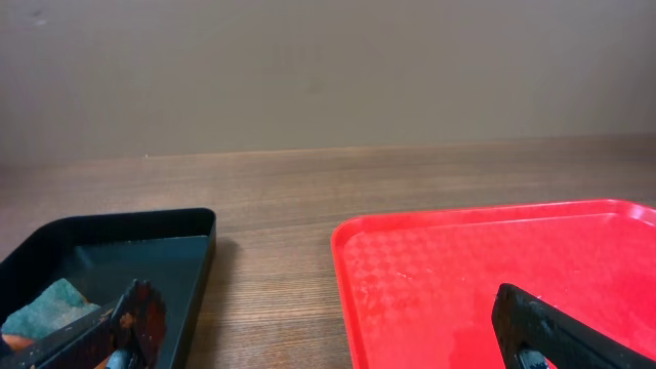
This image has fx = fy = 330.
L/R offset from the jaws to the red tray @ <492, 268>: right by 168 mm
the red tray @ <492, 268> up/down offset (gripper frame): down by 153 mm
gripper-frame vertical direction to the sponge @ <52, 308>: down
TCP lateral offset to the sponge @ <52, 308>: left by 219 mm
